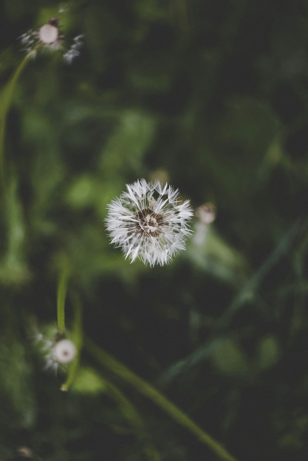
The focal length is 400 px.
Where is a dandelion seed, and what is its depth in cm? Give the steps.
Position in the image: (149, 222)
Endpoints: (113, 200), (184, 245)
Apparent size = √((184 − 113)² + (245 − 200)²) = 84 px
Real size ≈ 4.7 cm
Depth = focal length × real size ÷ apparent size = 400 × 4.7 ÷ 84 = 22.4 cm
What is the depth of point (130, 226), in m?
0.227
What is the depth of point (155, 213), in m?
0.228
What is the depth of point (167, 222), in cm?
23.0
